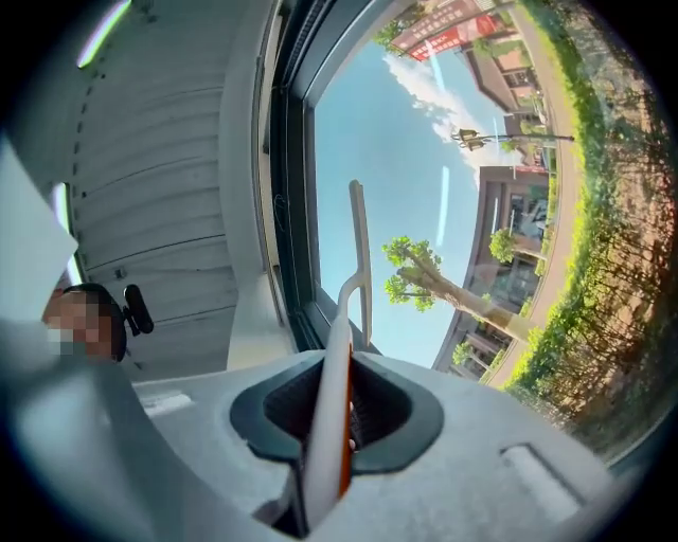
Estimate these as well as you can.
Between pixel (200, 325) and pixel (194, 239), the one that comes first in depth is pixel (194, 239).
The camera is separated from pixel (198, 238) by 1.10 meters.
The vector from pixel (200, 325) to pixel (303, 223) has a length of 1.67 meters.
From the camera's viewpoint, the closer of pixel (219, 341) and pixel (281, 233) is pixel (281, 233).
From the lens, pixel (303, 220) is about 0.50 meters away.
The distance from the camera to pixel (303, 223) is 0.50 meters.
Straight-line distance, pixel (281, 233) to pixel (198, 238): 1.22 meters.
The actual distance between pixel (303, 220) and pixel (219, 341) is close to 1.76 meters.
